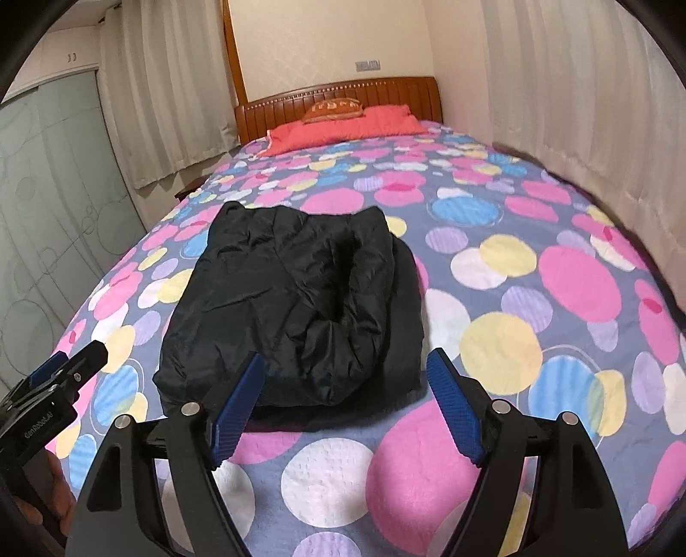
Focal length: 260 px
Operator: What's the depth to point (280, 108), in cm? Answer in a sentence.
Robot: From the viewpoint of this photo, point (280, 108) is 150.3 cm away.
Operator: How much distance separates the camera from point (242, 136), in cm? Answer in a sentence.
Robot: The depth of point (242, 136) is 159.9 cm.
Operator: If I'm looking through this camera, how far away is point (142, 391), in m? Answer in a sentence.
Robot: The z-distance from the camera to point (142, 391) is 0.264 m.
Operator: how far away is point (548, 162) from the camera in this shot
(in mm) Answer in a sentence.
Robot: Point (548, 162) has a depth from the camera of 559 mm.
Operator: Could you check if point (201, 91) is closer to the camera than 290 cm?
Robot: Yep
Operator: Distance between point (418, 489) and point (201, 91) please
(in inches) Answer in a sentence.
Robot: A straight line from point (418, 489) to point (201, 91) would be 89.9 in long.
